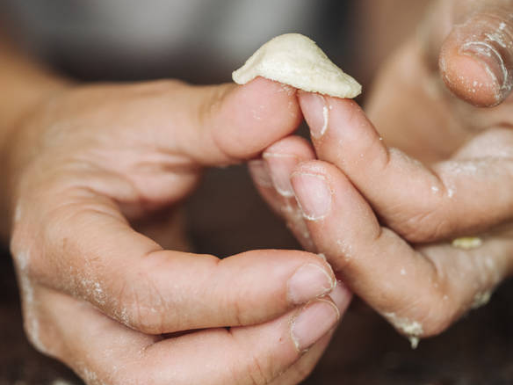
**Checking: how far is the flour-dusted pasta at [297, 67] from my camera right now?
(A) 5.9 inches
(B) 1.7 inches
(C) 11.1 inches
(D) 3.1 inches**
C

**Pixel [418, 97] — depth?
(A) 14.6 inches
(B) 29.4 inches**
A

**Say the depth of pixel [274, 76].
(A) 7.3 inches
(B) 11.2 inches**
B

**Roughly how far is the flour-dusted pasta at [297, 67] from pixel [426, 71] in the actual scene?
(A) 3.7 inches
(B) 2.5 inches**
A

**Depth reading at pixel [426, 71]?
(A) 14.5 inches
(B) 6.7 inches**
A

